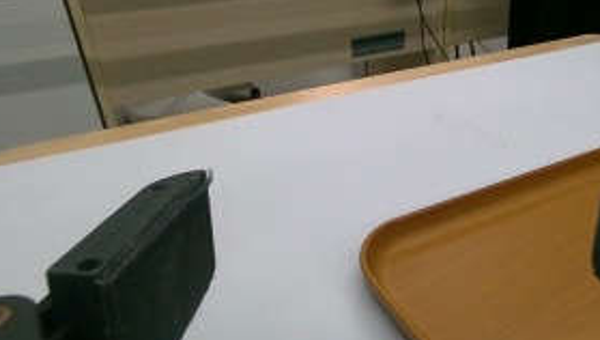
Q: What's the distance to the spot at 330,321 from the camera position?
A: 199mm
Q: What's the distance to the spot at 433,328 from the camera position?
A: 185mm
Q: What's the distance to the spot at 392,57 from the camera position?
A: 1667mm
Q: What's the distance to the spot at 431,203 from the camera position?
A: 269mm
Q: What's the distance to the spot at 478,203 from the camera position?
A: 250mm
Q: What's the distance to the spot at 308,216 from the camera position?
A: 271mm
